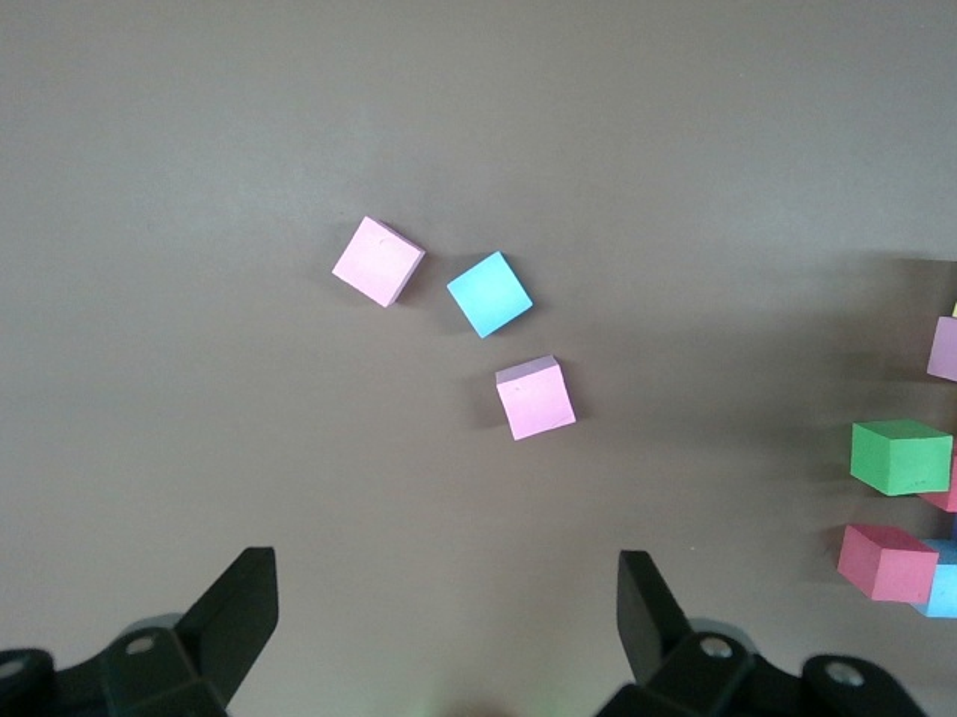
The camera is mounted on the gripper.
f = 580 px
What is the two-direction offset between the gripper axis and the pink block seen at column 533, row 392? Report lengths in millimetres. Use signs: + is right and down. +58, -1
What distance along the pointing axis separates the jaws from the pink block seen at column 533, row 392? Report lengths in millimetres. 400
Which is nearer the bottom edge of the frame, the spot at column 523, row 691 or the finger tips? the spot at column 523, row 691
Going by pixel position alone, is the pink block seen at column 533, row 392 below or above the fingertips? above
